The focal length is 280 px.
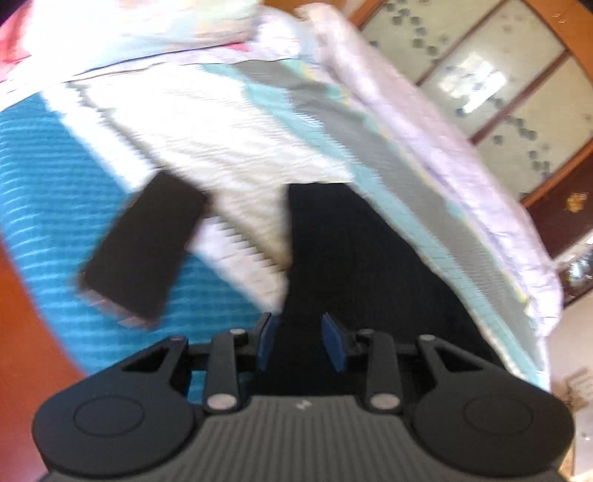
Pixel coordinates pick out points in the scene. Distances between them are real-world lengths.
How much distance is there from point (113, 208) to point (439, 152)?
0.990m

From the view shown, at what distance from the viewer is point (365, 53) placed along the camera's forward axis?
0.832 meters

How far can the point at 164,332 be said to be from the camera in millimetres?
144

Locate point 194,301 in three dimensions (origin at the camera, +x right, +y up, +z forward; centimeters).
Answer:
(-7.0, -3.0, 16.7)

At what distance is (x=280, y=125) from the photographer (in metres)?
0.356

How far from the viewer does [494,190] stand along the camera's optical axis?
907 mm

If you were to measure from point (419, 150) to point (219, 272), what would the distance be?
2.939 ft

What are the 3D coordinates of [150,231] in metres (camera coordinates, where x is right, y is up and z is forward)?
(-0.104, 0.016, 0.168)

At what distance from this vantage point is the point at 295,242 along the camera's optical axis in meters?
0.244

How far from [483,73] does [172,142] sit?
2.322 metres

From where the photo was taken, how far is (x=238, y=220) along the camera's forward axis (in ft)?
0.745

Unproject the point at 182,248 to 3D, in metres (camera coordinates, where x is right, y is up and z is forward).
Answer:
(-0.083, 0.004, 0.177)

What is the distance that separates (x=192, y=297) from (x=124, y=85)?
10.47 inches

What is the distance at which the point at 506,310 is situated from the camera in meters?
0.572

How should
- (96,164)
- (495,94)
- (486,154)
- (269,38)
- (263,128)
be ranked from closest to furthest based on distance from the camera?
(96,164)
(263,128)
(269,38)
(495,94)
(486,154)

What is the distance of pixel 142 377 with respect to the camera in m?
0.061

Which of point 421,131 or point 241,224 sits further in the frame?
point 421,131

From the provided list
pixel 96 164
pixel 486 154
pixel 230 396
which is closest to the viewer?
pixel 230 396

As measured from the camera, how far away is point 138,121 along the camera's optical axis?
212 mm

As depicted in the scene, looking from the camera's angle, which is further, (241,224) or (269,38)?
(269,38)

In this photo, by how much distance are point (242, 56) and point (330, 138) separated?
0.261 meters

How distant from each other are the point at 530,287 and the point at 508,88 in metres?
1.619
